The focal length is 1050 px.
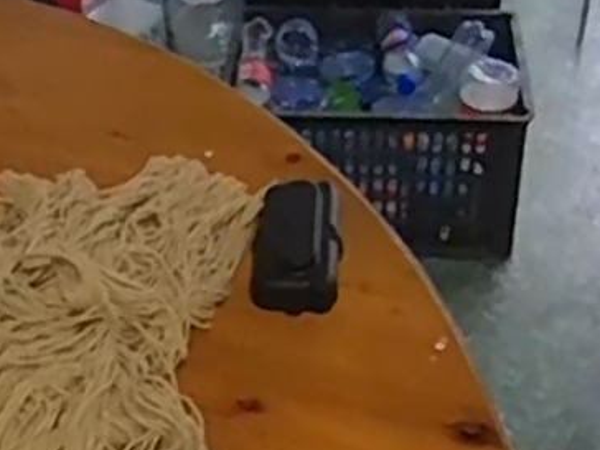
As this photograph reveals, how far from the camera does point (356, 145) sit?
1.67 m

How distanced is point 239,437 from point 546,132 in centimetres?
155.1

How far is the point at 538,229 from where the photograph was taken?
1.92 m

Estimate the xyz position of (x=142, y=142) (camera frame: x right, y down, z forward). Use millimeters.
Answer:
(-113, -59, 758)

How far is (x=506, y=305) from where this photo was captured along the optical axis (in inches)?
67.90

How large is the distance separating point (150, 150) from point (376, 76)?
108.7 centimetres

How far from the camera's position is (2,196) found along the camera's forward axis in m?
0.67

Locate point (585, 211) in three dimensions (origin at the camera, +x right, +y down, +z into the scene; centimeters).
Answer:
(53.2, -2.4, 195.9)

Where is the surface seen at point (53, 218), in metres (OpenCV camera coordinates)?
(-0.145, -0.004, 0.618)

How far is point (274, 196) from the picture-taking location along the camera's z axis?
673mm

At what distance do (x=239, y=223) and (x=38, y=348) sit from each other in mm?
167

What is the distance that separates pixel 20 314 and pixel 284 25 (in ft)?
4.12

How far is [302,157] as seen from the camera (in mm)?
734

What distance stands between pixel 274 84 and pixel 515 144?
40.7 cm

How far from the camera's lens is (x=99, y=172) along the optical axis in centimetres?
74.3

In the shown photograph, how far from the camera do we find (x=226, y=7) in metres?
1.92

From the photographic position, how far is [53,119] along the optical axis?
2.588 ft

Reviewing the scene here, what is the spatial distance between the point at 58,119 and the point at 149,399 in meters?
0.33
